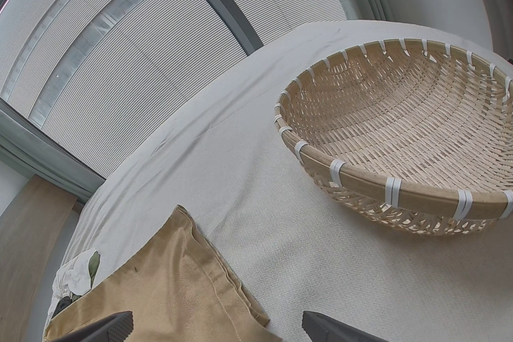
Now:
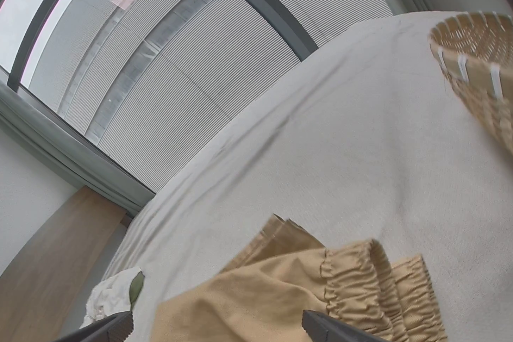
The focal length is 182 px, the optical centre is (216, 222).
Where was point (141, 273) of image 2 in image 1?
[97, 252]
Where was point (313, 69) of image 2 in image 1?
[246, 73]
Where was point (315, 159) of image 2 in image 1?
[212, 167]
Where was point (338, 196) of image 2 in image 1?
[213, 195]
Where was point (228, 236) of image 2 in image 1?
[156, 220]
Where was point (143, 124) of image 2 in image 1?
[92, 112]
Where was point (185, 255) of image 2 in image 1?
[129, 235]
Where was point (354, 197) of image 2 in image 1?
[221, 197]
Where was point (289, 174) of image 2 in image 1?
[195, 176]
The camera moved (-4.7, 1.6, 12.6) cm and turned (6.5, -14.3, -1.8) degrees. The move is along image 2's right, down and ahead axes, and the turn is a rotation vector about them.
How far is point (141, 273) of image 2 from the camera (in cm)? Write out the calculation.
In image 1: (97, 252)
Lens distortion: too large to triangulate
Estimated depth ≈ 44.6 cm
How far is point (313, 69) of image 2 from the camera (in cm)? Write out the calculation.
In image 1: (246, 73)
Lens distortion: too large to triangulate
Estimated depth ≈ 44.1 cm
